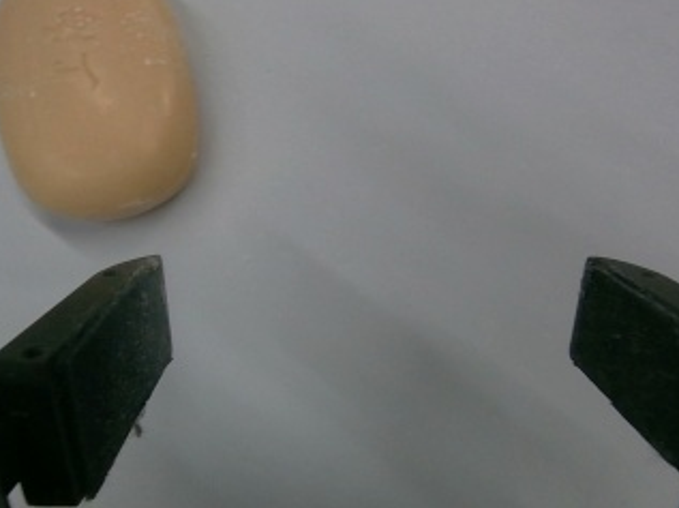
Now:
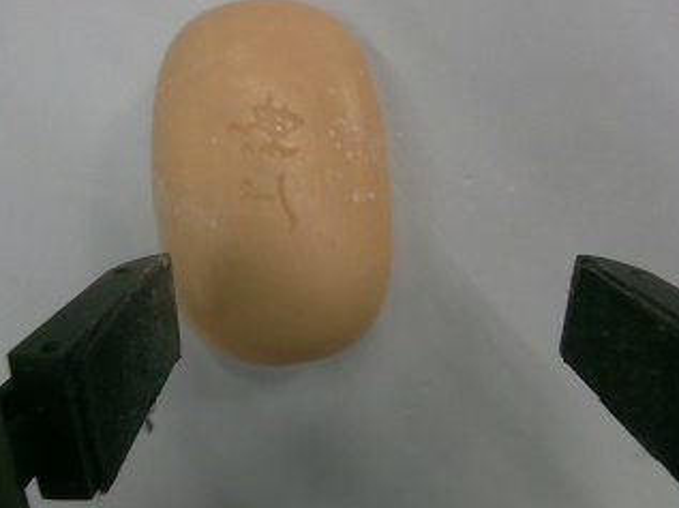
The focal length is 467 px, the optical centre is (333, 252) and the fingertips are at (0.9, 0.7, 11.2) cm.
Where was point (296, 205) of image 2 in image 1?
[97, 71]
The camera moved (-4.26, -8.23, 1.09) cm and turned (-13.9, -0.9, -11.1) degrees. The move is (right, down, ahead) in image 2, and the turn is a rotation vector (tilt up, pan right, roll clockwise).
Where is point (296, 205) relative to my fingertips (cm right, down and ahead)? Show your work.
In image 1: (97, 71)
Lens distortion: small
With the camera's turn undone = (97, 71) rotated by (13.9, 0.9, 11.1) degrees = (128, -124)
Disparity in y = -124 − 205 = -329 px
Pixels from centre = -124 − 252 = -376 px
Depth = (focal length × move down − pixels from centre × move ahead) ÷ disparity = (467 × (-8.23) − (-376) × 1.09) ÷ (-329) = (-3843.41 − (-409.84)) ÷ (-329) = -3433.57 ÷ (-329) = 10.4 cm
Right of the camera = (x − centre x) × depth ÷ focal length = (296 − 333) × 10.4 ÷ 467 = -0.8 cm
Down from the camera = (y − centre y) × depth ÷ focal length = (205 − 252) × 10.4 ÷ 467 = -1.0 cm
Offset = (right, down, depth) − fingertips = (-0.8, -1.0, 10.4) − (0.9, 0.7, 11.2) = (-1.7, -1.7, -0.8) cm
Would closing now pinch that exact spot? no
